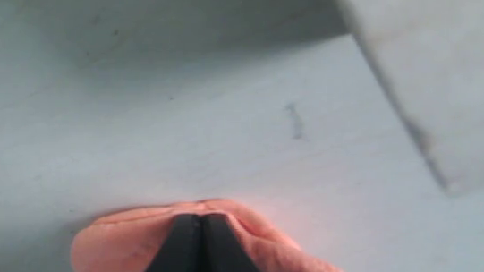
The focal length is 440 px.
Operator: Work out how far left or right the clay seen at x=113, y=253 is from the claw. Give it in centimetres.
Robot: It's 2.3 cm left.
